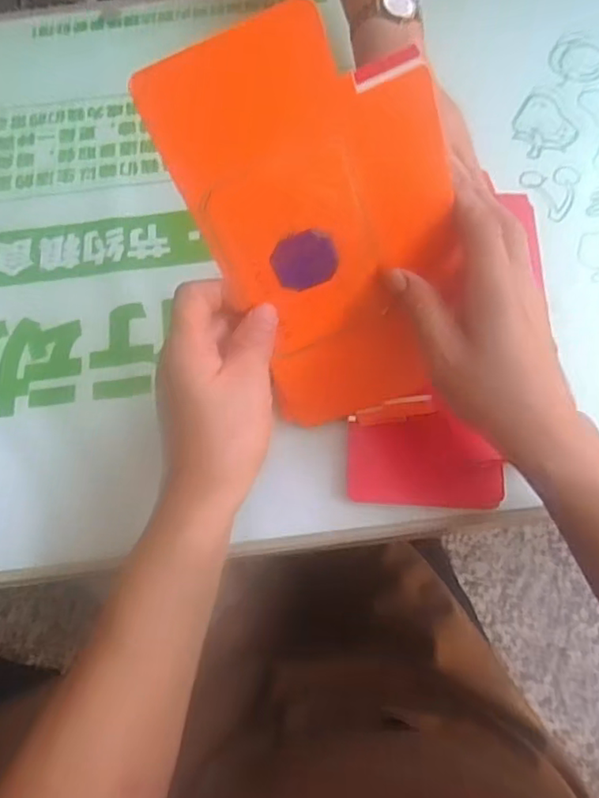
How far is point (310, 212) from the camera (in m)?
0.34
